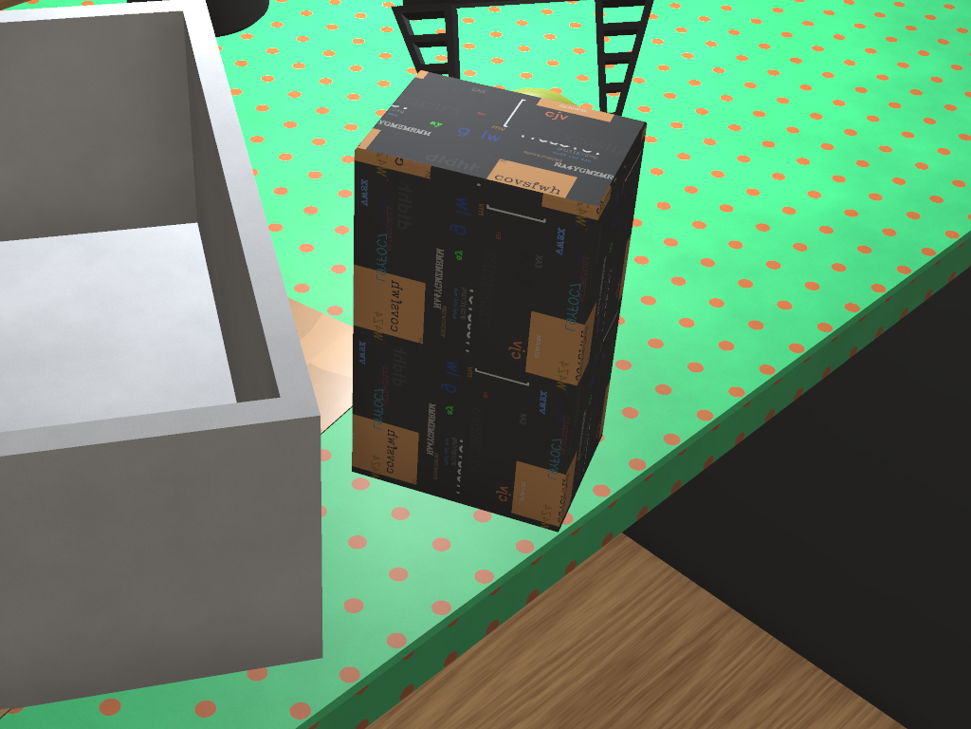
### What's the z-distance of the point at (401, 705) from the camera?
about 67 in

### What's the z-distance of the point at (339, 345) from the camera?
about 29 in

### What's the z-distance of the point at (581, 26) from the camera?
about 39 in

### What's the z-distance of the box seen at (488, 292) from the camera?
about 23 in

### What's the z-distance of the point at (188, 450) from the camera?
about 20 in

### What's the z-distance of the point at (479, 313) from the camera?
about 23 in

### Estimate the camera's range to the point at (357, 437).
about 25 in

